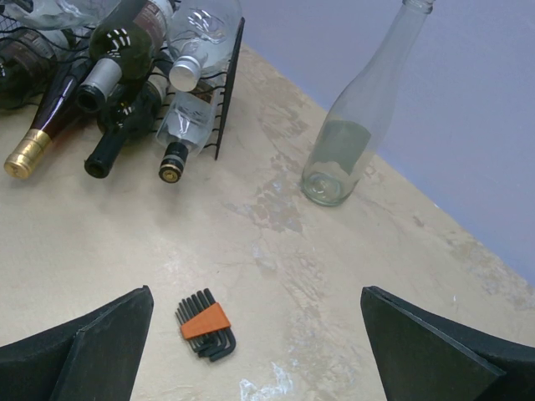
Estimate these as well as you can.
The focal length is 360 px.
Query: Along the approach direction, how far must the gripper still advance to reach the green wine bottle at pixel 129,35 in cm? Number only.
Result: 37.3
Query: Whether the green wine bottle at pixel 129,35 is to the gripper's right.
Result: no
